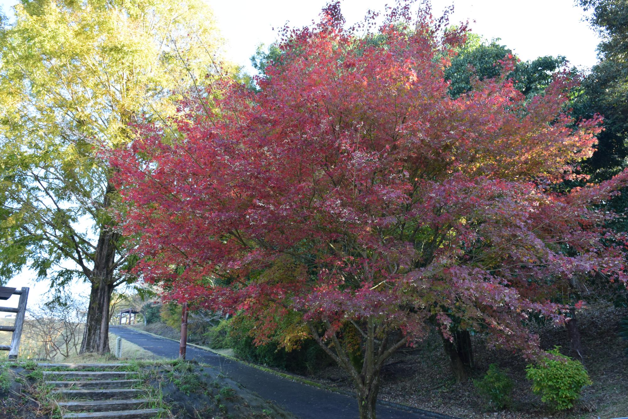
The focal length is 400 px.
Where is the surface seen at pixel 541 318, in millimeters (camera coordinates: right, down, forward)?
(6715, 3221, 11750)

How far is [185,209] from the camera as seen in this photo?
6.30m

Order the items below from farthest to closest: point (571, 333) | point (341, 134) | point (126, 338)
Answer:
point (126, 338) > point (571, 333) > point (341, 134)

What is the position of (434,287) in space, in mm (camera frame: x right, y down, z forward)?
(1751, 1142, 5781)

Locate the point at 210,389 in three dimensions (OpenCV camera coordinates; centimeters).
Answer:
(-225, 391, 866)

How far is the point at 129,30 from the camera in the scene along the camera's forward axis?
12016mm

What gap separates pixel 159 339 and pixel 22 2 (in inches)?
1015

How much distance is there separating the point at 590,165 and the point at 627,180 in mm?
7353

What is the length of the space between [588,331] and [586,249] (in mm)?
8641

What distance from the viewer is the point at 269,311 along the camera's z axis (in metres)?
7.25

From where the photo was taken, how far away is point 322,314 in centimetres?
714

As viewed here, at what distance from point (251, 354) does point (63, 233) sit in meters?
12.0

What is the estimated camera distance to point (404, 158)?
671 centimetres

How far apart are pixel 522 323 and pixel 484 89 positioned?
776 cm

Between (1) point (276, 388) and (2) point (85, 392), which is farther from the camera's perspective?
(1) point (276, 388)

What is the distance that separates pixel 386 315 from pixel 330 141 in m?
3.06

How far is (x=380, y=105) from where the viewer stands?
609 centimetres

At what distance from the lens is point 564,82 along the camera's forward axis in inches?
298

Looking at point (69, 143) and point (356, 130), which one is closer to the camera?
point (356, 130)

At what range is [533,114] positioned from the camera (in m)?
7.18

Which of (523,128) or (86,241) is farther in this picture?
(86,241)

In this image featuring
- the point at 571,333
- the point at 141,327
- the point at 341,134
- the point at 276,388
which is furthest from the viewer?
the point at 141,327

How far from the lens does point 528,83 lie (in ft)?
44.7
